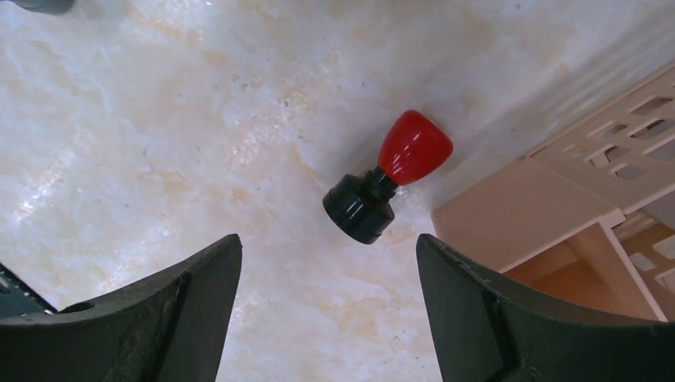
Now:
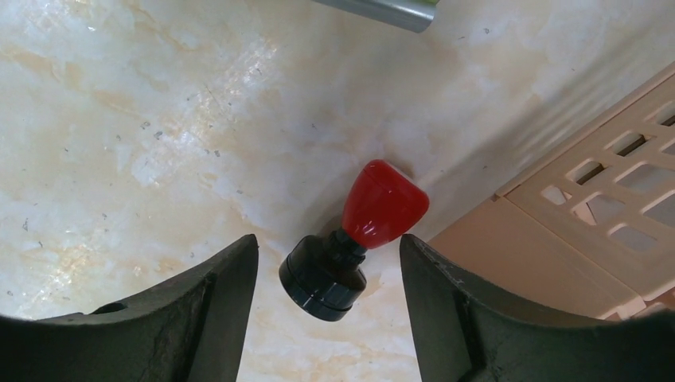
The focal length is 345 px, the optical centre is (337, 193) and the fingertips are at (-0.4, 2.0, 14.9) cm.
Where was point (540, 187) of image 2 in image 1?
[563, 146]
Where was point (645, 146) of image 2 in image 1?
[662, 106]
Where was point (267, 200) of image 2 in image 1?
[321, 145]
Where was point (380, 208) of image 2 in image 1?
[410, 150]
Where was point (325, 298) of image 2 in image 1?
[361, 224]
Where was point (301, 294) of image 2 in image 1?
[342, 218]
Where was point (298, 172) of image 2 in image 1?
[347, 122]
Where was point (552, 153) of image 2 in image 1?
[579, 119]
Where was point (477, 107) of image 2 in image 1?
[508, 74]
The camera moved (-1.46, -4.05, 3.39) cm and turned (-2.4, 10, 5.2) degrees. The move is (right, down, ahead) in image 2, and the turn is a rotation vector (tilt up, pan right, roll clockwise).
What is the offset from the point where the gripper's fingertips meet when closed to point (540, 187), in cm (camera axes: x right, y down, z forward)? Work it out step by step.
Same point in image 1: (563, 146)
Lens distortion: small
With the camera's turn undone = (563, 146) rotated by (2.4, -10, -5.2) degrees = (481, 120)
Disparity in y = 120 - 187 = -67 px
Pixels from centre = 120 - 193 = -73 px
Depth = (focal length · move down - pixels from centre · move ahead) / disparity = (345 · (-4.05) - (-73) · 3.39) / (-67) = (-1397.25 - (-247.47)) / (-67) = -1149.78 / (-67) = 17.2 cm
Right of the camera = (x - centre x) · depth / focal length = (540 - 337) · 17.2 / 345 = 10.1 cm
Down from the camera = (y - centre y) · depth / focal length = (187 - 193) · 17.2 / 345 = -0.3 cm
Offset = (right, down, depth) - fingertips = (10.1, -0.3, 17.2) - (-0.4, 2.0, 14.9) = (10.5, -2.3, 2.3) cm
Would closing now pinch that exact spot? no
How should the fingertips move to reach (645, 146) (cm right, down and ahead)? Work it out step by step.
Same point in image 1: (662, 106)
Lens distortion: small
With the camera's turn undone = (662, 106) rotated by (2.4, -10, -5.2) degrees = (558, 79)
Disparity in x = 558 - 645 = -87 px
Pixels from centre = 558 - 337 = 221 px
Depth = (focal length · move right - pixels from centre · move ahead) / disparity = (345 · (-1.46) - 221 · 3.39) / (-87) = (-503.7 - 749.19) / (-87) = -1252.89 / (-87) = 14.4 cm
Right of the camera = (x - centre x) · depth / focal length = (645 - 337) · 14.4 / 345 = 12.9 cm
Down from the camera = (y - centre y) · depth / focal length = (146 - 193) · 14.4 / 345 = -2.0 cm
Offset = (right, down, depth) - fingertips = (12.9, -2.0, 14.4) - (-0.4, 2.0, 14.9) = (13.3, -4.0, -0.5) cm
Would closing now pinch that exact spot? no
